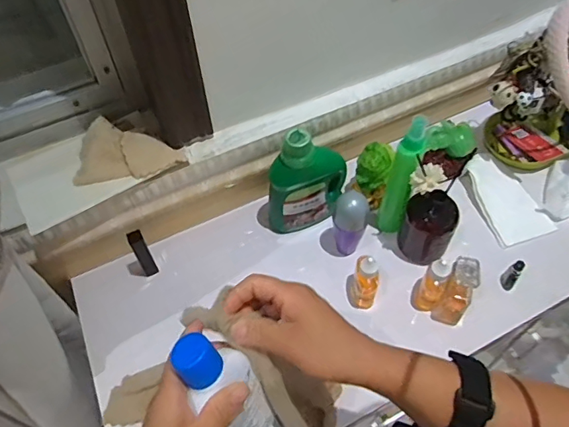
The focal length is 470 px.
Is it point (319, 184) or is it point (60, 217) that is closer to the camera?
point (60, 217)

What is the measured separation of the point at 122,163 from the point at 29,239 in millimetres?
146

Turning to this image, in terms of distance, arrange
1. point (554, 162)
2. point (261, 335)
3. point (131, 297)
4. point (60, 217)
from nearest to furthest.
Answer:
point (261, 335)
point (60, 217)
point (131, 297)
point (554, 162)

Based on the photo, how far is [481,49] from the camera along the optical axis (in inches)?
29.09

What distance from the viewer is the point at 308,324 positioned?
1.246ft

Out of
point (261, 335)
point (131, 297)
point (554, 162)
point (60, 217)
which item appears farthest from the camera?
point (554, 162)

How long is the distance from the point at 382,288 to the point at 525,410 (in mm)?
301

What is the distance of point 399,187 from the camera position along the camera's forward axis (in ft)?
2.031

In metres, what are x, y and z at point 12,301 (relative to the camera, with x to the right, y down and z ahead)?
(-0.272, 0.087, 0.469)

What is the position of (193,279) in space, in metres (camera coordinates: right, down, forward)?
(-0.128, 0.091, 0.665)

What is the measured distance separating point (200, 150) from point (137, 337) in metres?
0.259

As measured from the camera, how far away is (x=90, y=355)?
60.8 centimetres

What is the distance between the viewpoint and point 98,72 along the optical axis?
594 mm

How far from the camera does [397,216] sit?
655mm

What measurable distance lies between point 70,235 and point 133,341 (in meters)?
0.159

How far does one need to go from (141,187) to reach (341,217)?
0.863 feet

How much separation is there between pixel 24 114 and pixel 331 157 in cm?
40.8

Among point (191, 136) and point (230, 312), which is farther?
point (191, 136)

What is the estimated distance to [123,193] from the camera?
1.967 feet

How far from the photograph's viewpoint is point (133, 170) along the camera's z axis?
0.585m

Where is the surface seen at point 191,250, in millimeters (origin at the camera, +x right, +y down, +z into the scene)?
(-136, 53, 685)

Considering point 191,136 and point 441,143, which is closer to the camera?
point 191,136

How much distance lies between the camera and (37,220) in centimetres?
55.9
